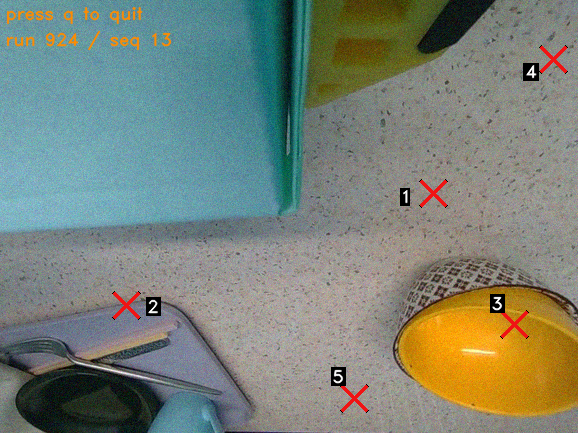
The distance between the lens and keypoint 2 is thirty-one centimetres.
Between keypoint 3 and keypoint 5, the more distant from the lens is keypoint 5.
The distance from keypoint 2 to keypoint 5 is twenty-seven centimetres.
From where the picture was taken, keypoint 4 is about nineteen centimetres away.
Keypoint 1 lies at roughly twenty-four centimetres from the camera.
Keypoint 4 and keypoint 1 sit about ten centimetres from each other.
